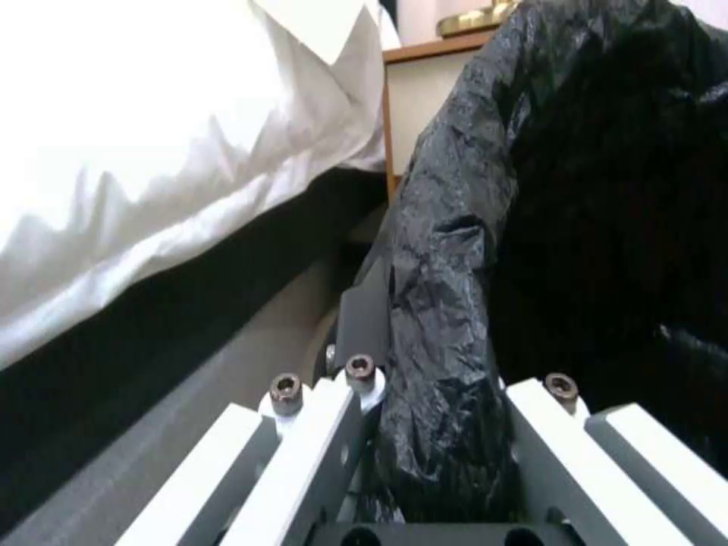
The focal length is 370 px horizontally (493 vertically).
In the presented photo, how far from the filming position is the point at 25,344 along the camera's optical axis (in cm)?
25.6

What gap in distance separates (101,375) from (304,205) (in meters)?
0.327

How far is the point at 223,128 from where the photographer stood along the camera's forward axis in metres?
0.378

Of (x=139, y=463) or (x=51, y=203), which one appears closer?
(x=51, y=203)

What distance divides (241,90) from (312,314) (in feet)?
1.440

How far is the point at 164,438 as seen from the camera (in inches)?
15.41

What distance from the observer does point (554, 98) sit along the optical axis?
14.4 cm

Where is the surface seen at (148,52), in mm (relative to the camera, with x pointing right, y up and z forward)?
(-191, 146, 320)

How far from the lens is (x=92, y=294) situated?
0.957 feet

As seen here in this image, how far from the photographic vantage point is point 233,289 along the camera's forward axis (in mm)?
474

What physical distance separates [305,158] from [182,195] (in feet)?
0.649

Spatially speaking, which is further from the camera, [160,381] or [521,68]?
[160,381]

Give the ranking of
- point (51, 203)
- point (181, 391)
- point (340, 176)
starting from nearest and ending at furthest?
point (51, 203)
point (181, 391)
point (340, 176)

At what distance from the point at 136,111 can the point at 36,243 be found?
4.27 inches

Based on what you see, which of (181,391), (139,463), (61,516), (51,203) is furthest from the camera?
(181,391)

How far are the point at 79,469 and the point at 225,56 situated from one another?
32.5 centimetres

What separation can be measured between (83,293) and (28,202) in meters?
0.063

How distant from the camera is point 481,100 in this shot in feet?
0.427

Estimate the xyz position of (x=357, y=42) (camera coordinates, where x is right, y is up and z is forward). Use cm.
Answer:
(-1.3, 23.2, 48.8)

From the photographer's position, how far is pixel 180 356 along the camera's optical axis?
413 millimetres

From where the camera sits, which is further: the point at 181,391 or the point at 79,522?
the point at 181,391

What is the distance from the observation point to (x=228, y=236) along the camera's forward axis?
445 mm

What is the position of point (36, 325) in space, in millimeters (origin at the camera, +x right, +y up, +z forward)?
(-233, -26, 258)
